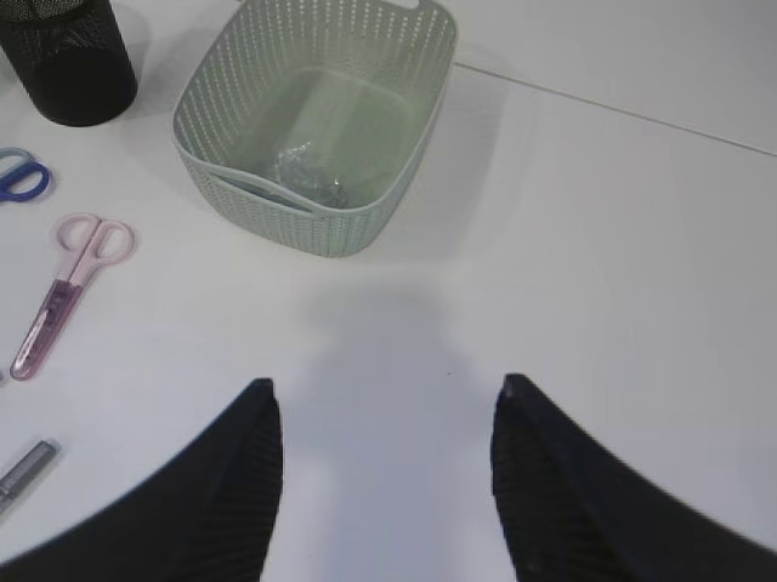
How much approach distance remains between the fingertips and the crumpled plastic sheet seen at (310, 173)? 35.7 centimetres.
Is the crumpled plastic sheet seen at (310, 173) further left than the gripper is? Yes.
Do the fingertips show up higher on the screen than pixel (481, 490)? Yes.
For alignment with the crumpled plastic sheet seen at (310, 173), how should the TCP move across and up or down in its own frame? Left: 5.2 centimetres, down: 5.3 centimetres.
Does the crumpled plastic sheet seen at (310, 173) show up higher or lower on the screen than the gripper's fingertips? Higher.
